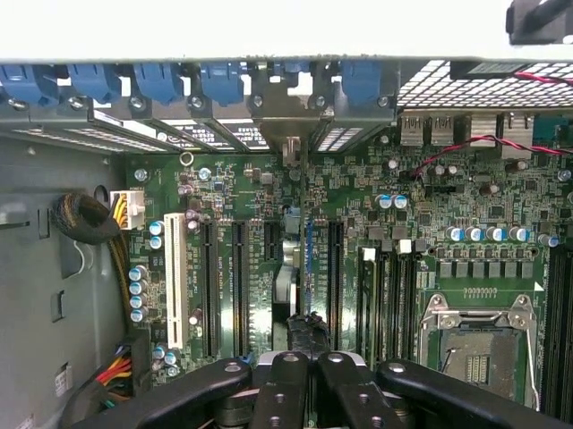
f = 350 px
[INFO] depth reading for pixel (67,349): 18.2 cm
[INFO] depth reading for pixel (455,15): 7.3 cm
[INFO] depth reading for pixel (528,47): 7.5 cm
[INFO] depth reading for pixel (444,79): 13.9 cm
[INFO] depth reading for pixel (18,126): 12.5 cm
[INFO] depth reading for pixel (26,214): 15.4 cm
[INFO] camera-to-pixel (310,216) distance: 22.7 cm
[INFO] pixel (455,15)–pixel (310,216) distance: 16.1 cm
